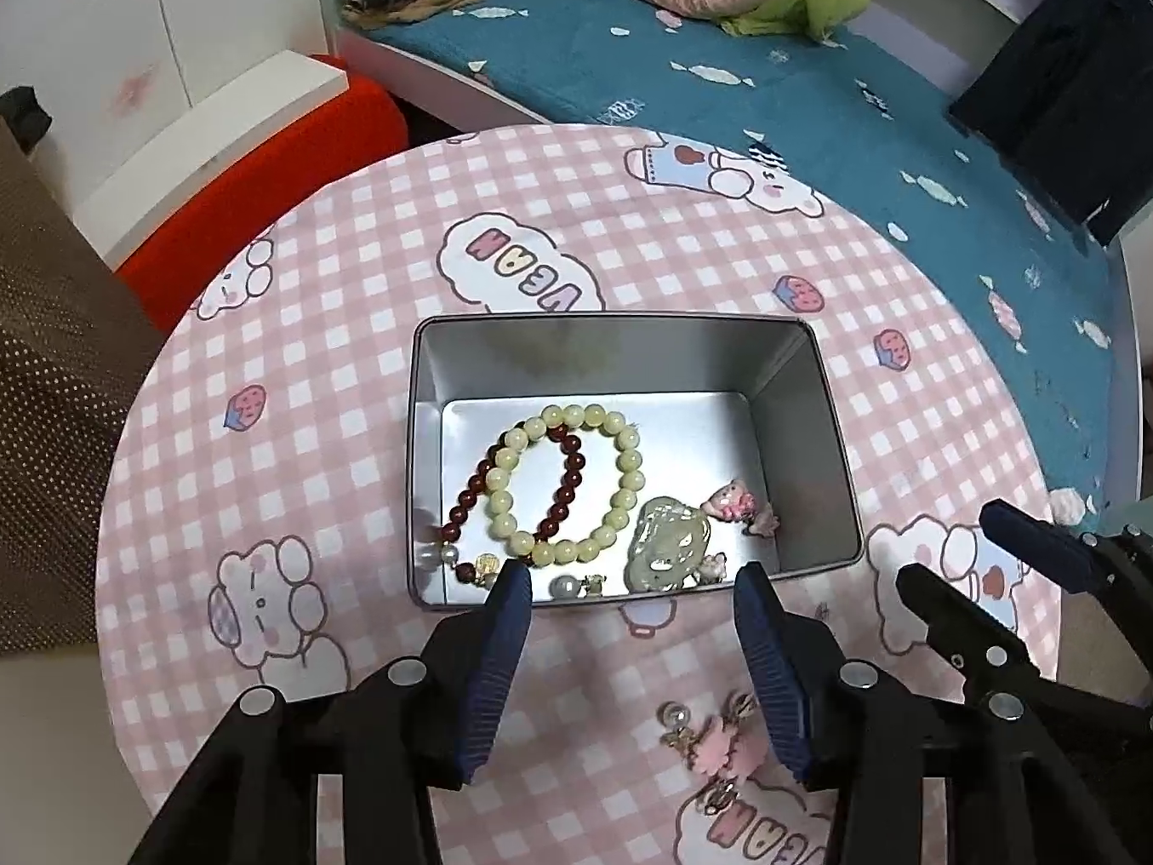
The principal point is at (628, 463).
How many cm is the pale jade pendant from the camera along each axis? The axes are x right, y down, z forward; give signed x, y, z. 1.4, 4.2, 21.0
